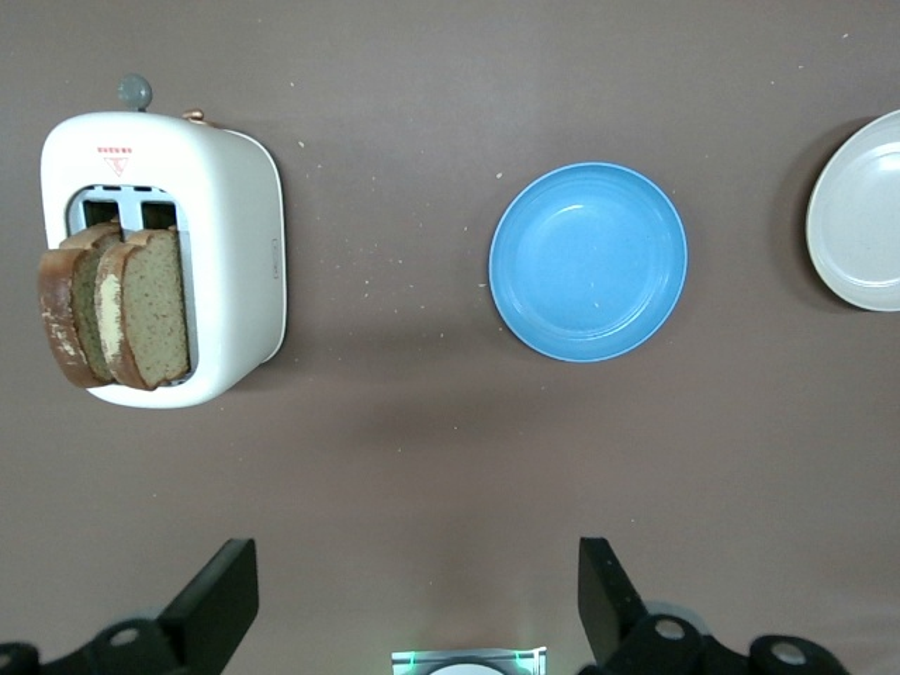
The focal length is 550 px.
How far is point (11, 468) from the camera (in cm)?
61.6
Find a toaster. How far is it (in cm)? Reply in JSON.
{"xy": [145, 169], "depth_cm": 38.2}
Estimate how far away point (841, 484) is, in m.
0.636
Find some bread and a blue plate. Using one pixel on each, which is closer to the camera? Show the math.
Bread: at (66, 270), depth ≈ 34.1 cm
Blue plate: at (588, 249), depth ≈ 55.6 cm
Depths: 34.1 < 55.6
Closer to the camera: bread
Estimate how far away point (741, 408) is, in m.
0.610
